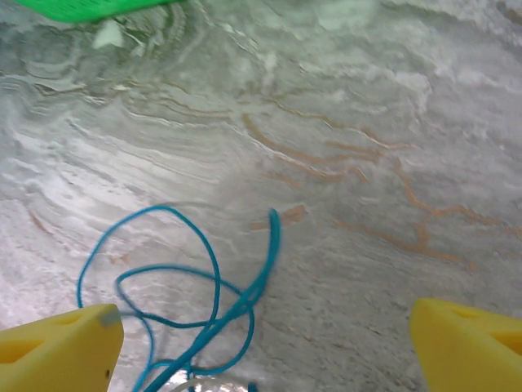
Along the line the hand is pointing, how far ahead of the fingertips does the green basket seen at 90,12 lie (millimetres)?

128 mm

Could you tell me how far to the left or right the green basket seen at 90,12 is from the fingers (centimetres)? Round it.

Left 9 cm

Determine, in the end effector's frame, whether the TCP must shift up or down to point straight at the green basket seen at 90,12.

Up

